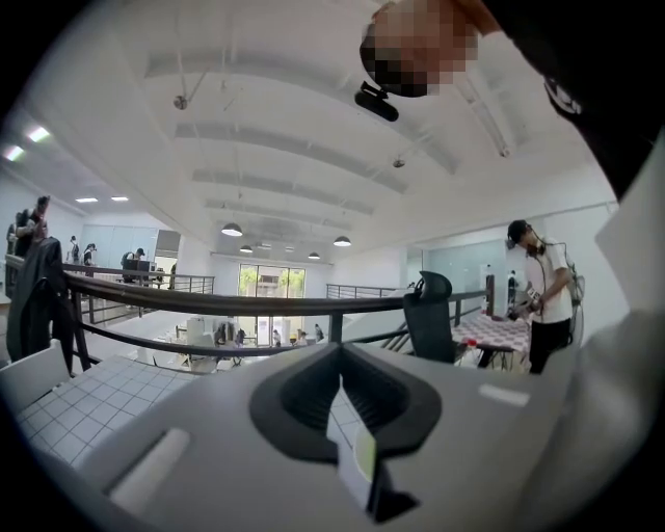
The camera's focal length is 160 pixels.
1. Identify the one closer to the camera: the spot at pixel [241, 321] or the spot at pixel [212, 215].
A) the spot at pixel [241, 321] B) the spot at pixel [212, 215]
B
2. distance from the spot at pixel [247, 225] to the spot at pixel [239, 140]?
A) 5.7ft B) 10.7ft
B
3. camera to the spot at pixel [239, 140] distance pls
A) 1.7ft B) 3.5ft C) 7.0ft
C
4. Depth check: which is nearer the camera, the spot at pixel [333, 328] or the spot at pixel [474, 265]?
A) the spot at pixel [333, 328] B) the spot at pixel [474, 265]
A
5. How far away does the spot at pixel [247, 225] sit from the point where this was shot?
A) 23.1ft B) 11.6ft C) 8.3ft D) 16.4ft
D
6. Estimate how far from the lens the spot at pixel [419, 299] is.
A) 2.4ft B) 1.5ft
A
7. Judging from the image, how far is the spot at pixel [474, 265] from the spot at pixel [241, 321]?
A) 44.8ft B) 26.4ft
B
